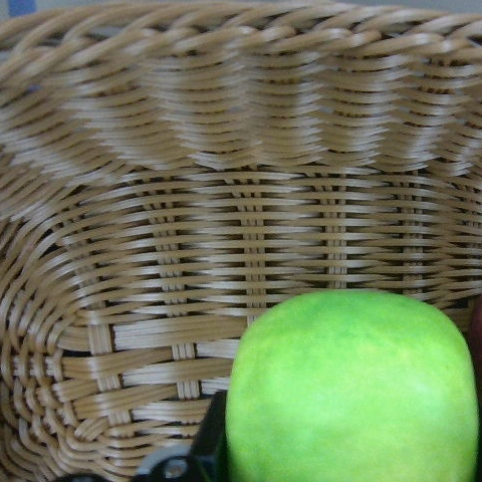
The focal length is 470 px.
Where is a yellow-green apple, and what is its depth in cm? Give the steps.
Position in the image: (353, 381)
Edge pixels: (230, 386), (474, 386)
Size in the image = 474 − 230 = 244 px
Actual size ≈ 7.2 cm
Distance from the camera = focal length × actual size ÷ size in the image = 470 × 7.2 ÷ 244 = 13.9 cm
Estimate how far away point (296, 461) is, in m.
0.128
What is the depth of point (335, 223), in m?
0.194
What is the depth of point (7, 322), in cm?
18.2
